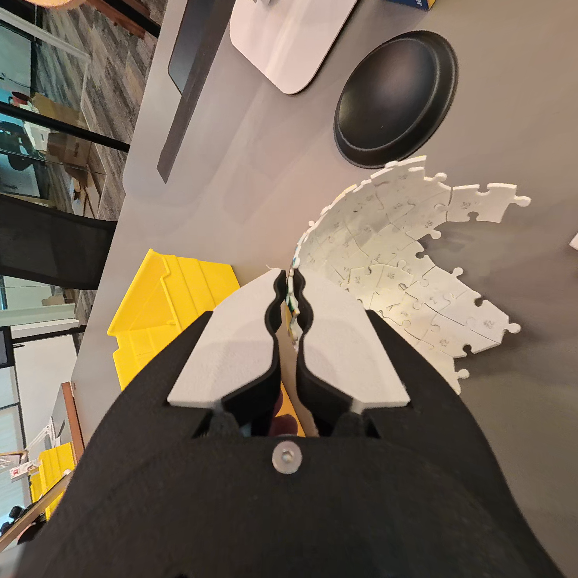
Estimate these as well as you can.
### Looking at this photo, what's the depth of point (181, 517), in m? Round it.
Maybe 0.04 meters.

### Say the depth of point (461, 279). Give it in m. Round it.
It's 0.17 meters away.

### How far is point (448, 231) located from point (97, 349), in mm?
Around 1049 millimeters.

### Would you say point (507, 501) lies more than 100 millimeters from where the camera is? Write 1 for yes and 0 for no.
0

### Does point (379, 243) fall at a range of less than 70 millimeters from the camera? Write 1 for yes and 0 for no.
0

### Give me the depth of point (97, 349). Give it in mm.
Roughly 837 millimeters from the viewpoint.

